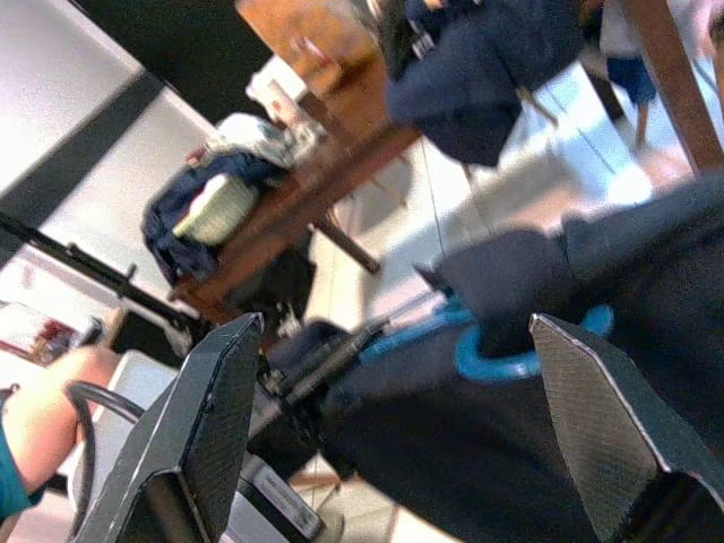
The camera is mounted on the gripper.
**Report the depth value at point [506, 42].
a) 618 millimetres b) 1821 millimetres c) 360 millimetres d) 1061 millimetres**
a) 618 millimetres

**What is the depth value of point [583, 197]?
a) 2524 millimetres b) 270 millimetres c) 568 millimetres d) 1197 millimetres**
d) 1197 millimetres

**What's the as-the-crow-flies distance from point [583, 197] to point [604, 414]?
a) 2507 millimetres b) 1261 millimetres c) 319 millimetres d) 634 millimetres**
b) 1261 millimetres

